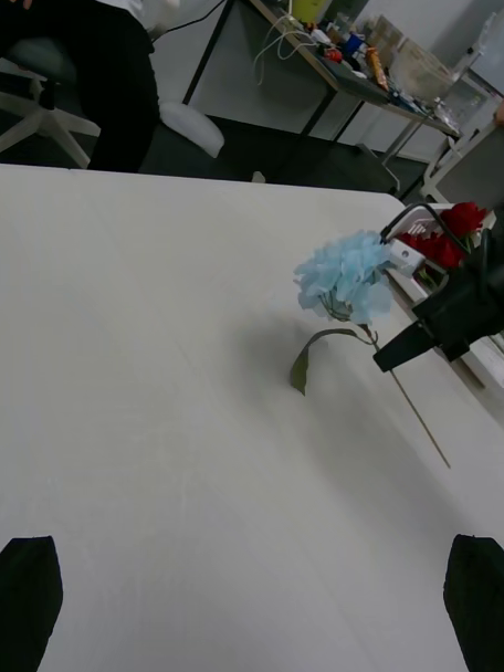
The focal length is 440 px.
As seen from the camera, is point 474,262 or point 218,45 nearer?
point 474,262

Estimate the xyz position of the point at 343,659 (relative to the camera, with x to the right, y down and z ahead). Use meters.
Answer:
(0.072, 0.256, 0.339)

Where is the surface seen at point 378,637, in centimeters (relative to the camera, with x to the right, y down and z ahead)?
(10.8, 25.7, 36.6)

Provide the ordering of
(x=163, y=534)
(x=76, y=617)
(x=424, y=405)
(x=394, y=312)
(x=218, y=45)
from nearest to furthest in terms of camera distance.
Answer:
(x=76, y=617) < (x=163, y=534) < (x=424, y=405) < (x=394, y=312) < (x=218, y=45)

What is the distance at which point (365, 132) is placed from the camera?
3.62 meters

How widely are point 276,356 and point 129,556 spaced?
0.895 ft

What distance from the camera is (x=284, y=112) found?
2855mm

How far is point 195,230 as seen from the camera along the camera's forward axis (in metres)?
0.58

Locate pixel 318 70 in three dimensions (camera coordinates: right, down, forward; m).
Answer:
(0.279, -1.112, 1.790)

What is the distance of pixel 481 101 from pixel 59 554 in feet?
14.63

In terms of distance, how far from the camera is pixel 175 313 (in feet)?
1.54

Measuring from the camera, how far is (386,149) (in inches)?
157.82

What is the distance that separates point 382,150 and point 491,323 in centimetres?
410.1

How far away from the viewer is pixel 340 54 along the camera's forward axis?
1.95 m

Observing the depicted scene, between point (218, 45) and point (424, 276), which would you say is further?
point (218, 45)

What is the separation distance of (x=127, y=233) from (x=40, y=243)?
104mm

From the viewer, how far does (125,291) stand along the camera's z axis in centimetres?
45.2

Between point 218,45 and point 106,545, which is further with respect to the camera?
point 218,45

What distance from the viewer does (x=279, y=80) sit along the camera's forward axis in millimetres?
2589

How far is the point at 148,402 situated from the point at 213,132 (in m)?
2.26

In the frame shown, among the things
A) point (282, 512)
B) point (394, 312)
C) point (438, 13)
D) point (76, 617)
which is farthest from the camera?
point (438, 13)

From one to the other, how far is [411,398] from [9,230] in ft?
1.75

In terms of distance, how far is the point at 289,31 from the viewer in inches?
73.55
